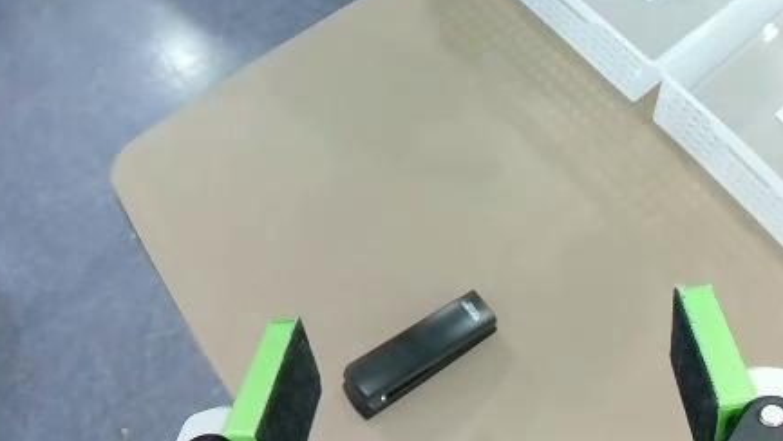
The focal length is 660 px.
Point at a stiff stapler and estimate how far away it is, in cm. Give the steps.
Location: (420, 355)
Edges: (348, 398), (489, 307)
Apparent size = sqrt((489 - 348)**2 + (398 - 307)**2) = 168 px
True size ~ 11.8 cm
Distance = focal length * true size / apparent size = 660 * 11.8 / 168 = 46.4 cm
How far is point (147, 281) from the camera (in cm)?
142.6
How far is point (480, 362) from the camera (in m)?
0.47
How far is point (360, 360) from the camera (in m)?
0.42
